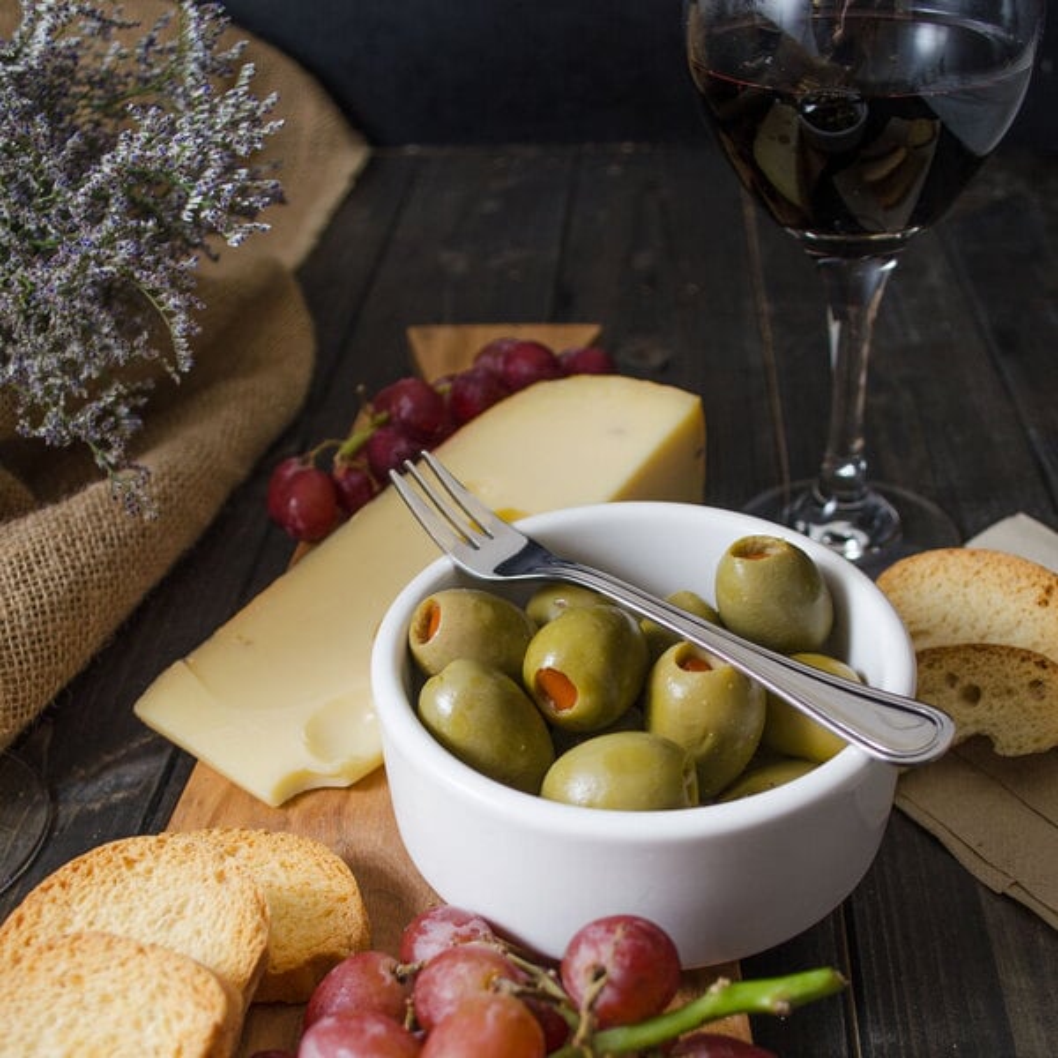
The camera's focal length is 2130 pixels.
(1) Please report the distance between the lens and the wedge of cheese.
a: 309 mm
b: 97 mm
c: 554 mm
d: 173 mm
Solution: c
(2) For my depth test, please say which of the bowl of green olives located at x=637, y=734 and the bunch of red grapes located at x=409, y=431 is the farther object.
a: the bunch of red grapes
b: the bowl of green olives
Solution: a
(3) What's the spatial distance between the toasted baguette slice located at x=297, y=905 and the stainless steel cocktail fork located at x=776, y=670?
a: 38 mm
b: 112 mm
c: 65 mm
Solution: b
